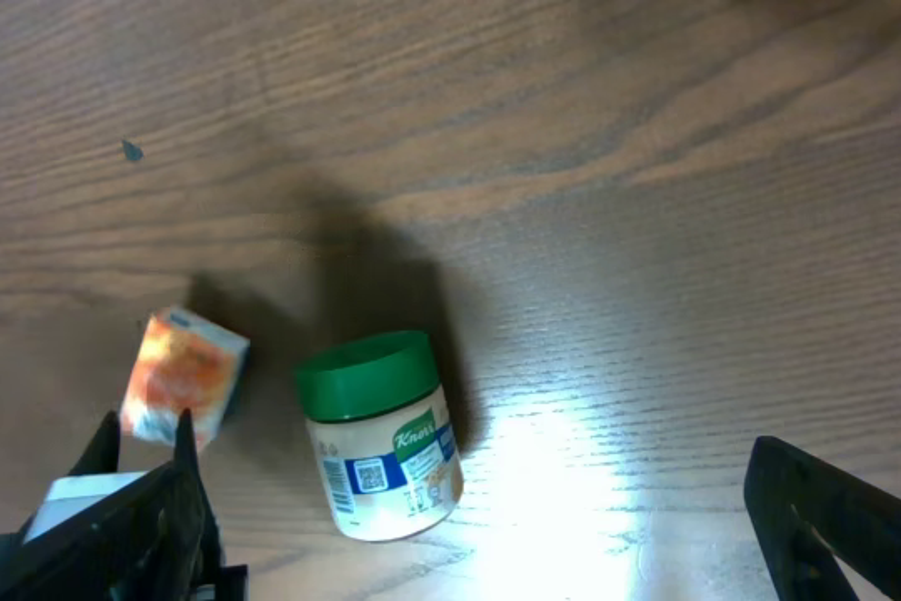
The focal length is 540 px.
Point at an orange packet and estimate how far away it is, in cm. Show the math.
Pixel: (191, 356)
Edge pixels: (162, 440), (203, 318)
Apparent size = √((203 - 162)² + (440 - 318)²) = 129 px
Real size ≈ 7.1 cm
Depth = focal length · real size / apparent size = 540 · 7.1 / 129 = 29.7 cm
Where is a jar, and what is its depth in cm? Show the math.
Pixel: (369, 384)
Edge pixels: (315, 456), (449, 419)
Apparent size = √((449 - 315)² + (456 - 419)²) = 139 px
Real size ≈ 6.2 cm
Depth = focal length · real size / apparent size = 540 · 6.2 / 139 = 24.1 cm
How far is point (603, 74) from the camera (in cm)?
23.7
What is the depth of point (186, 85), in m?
0.295
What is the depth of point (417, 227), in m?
0.275
